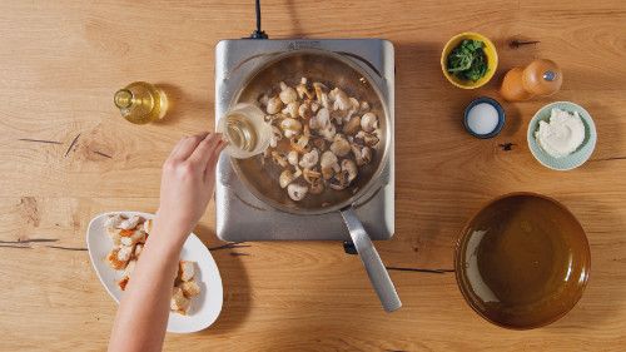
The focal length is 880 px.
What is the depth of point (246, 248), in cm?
152.2
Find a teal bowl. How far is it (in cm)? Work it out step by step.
Pixel: (577, 153)
Edge pixels: (532, 117), (589, 157)
Size in the image = sqrt((589 - 532)**2 + (157 - 117)**2) = 70 px
Physical size ~ 11.5 cm
Depth = focal length * physical size / size in the image = 880 * 11.5 / 70 = 144.6 cm
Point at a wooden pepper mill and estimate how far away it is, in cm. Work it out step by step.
Pixel: (532, 80)
Edge pixels: (500, 90), (561, 72)
Size in the image = sqrt((561 - 500)**2 + (90 - 72)**2) = 64 px
Physical size ~ 10.2 cm
Depth = focal length * physical size / size in the image = 880 * 10.2 / 64 = 140.2 cm
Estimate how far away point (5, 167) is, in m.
1.559
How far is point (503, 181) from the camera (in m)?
1.505
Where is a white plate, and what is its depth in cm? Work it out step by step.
Pixel: (189, 252)
Edge pixels: (87, 236), (220, 305)
Size in the image = sqrt((220 - 87)**2 + (305 - 236)**2) = 150 px
Physical size ~ 25.9 cm
Depth = focal length * physical size / size in the image = 880 * 25.9 / 150 = 151.9 cm
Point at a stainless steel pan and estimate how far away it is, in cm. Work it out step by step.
Pixel: (329, 199)
Edge pixels: (289, 51), (387, 310)
Size in the image = sqrt((387 - 289)**2 + (310 - 51)**2) = 277 px
Physical size ~ 44.1 cm
Depth = focal length * physical size / size in the image = 880 * 44.1 / 277 = 140.1 cm
